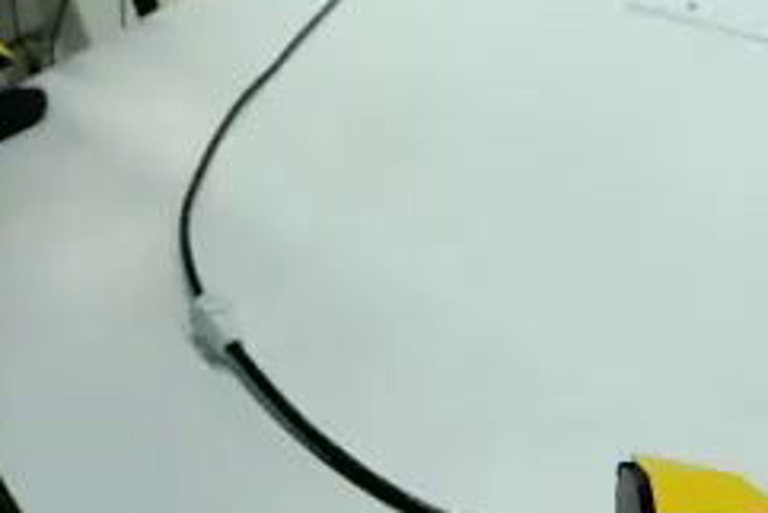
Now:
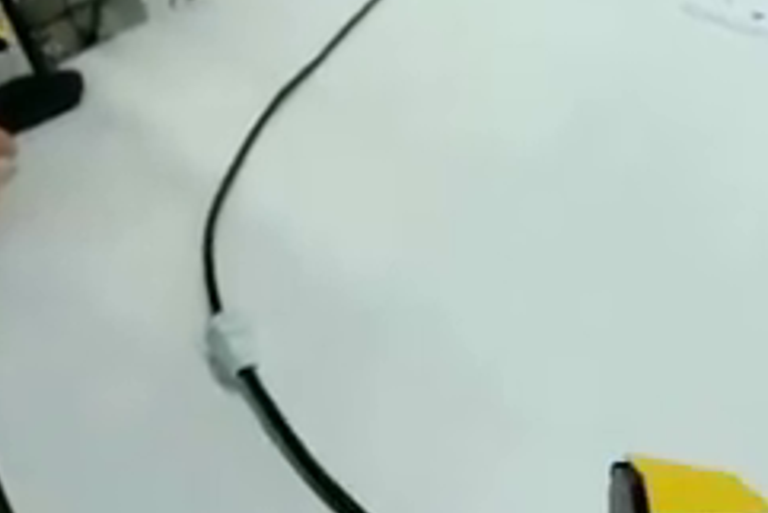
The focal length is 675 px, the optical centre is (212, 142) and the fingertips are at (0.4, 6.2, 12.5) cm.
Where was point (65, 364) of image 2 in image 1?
[53, 358]
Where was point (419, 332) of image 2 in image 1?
[395, 304]
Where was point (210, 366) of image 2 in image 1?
[197, 346]
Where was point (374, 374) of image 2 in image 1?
[356, 343]
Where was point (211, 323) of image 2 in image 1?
[194, 305]
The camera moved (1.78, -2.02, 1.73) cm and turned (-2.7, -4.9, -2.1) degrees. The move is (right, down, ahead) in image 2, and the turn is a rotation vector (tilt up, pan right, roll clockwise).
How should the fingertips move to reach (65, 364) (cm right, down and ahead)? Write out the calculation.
In image 1: (53, 358)
Lens distortion: small
Without the rotation = (53, 358) rotated by (2.7, 4.9, 2.1) degrees = (108, 315)
Shift in y = 315 - 364 = -49 px
Pixels from centre = 315 - 142 = 173 px
Depth = (focal length · move down - pixels from centre · move ahead) / shift = (675 · (-2.02) - 173 · 1.73) / (-49) = (-1363.5 - 299.29) / (-49) = -1662.79 / (-49) = 33.9 cm
Right of the camera ≈ -7.8 cm
Down from the camera ≈ 11.8 cm
From the fingertips = (right, down, depth) - fingertips = (-7.8, 11.8, 33.9) - (0.4, 6.2, 12.5) = (-8.2, 5.6, 21.4) cm
Is that point where the fingertips would close? no
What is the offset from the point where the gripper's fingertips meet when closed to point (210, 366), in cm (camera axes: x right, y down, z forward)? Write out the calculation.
In image 1: (197, 346)
Lens distortion: small
Without the rotation = (197, 346) rotated by (2.7, 4.9, 2.1) degrees = (248, 312)
Shift in y = 312 - 366 = -54 px
Pixels from centre = 312 - 142 = 170 px
Depth = (focal length · move down - pixels from centre · move ahead) / shift = (675 · (-2.02) - 170 · 1.73) / (-54) = (-1363.5 - 294.1) / (-54) = -1657.6 / (-54) = 30.7 cm
Right of the camera ≈ -0.1 cm
Down from the camera ≈ 10.6 cm
From the fingertips = (right, down, depth) - fingertips = (-0.1, 10.6, 30.7) - (0.4, 6.2, 12.5) = (-0.5, 4.4, 18.2) cm
Is that point where the fingertips would close? no
